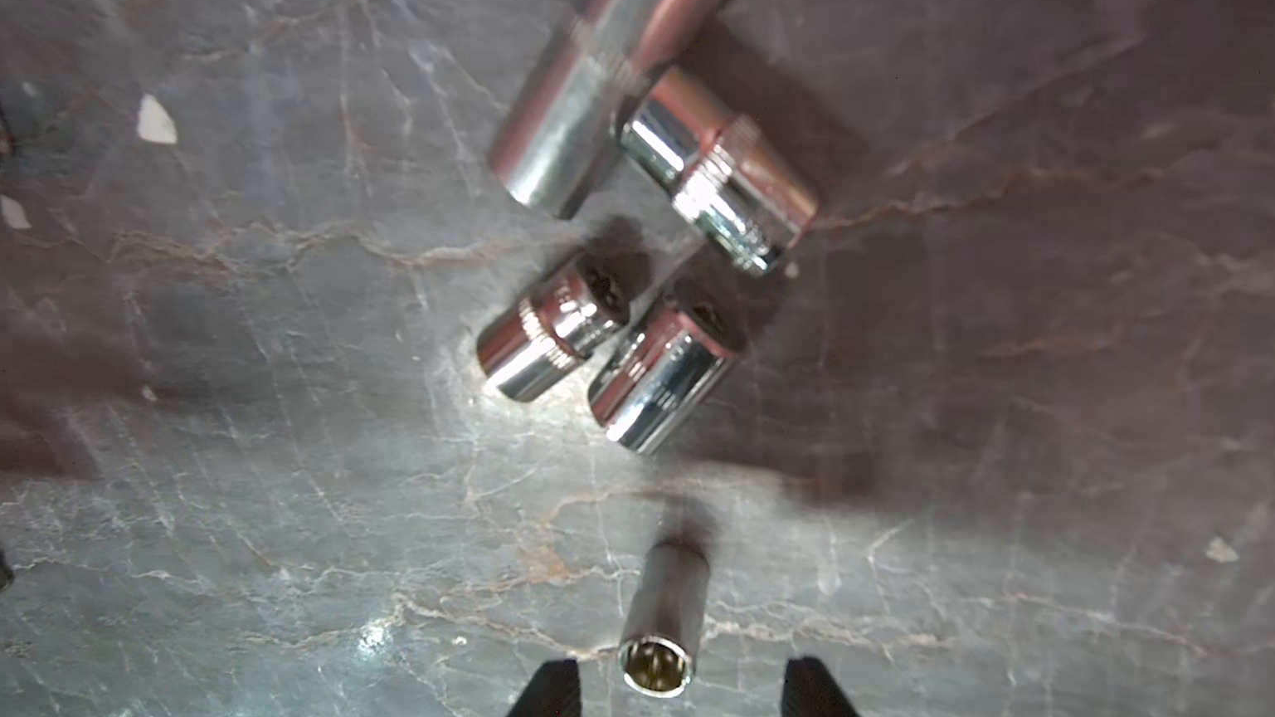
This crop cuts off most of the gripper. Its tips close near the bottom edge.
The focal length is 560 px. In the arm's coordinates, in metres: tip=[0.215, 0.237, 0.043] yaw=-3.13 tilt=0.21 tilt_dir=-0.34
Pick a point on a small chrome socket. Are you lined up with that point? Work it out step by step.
Small chrome socket: at (663, 617)
Spot straight below the gripper: (692, 616)
Gap right in the image ≈ -0.005 m
Gap up in the image ≈ -0.001 m
Image right, in the arm's axes = (cos(yaw), sin(yaw)) = (cos(-3.13), sin(-3.13)) = (-1.000, -0.012)
Image up, in the arm's axes = (-sin(yaw), cos(yaw)) = (0.012, -1.000)
Move = gap right × image right + gap up × image up = -0.005 × (-1.000, -0.012) + (-0.001) × (0.012, -1.000) = (0.005, 0.001) m
New position = tip + move = (0.215, 0.237) + (0.005, 0.001) = (0.220, 0.238) m
Distance to move = √(0.005² + 0.001²) = 0.005 m
Lined up (within 0.02 m)? 0.005 < 0.02, so yes
